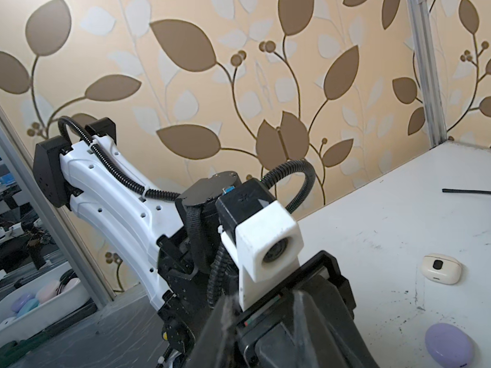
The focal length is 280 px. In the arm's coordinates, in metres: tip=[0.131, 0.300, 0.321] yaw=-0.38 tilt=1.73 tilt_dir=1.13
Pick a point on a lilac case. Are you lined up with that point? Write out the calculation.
Lilac case: pixel (449, 344)
Going straight down, the gripper lands: below the image
Offset right in the image ≈ 0.131 m
Offset up in the image ≈ 0.189 m
Image right, in the arm's axes = (cos(yaw), sin(yaw)) = (cos(-0.38), sin(-0.38)) = (0.929, -0.371)
Image up, in the arm's axes = (-sin(yaw), cos(yaw)) = (0.371, 0.929)
Move = offset right × image right + offset up × image up = 0.131 × (0.929, -0.371) + 0.189 × (0.371, 0.929) = (0.192, 0.127) m
Goal = tip + move = (0.131, 0.300) + (0.192, 0.127) = (0.323, 0.427) m
Length of the move = √(0.192² + 0.127²) = 0.230 m
Lined up (within 0.02 m)? 0.230 ≥ 0.02, so no
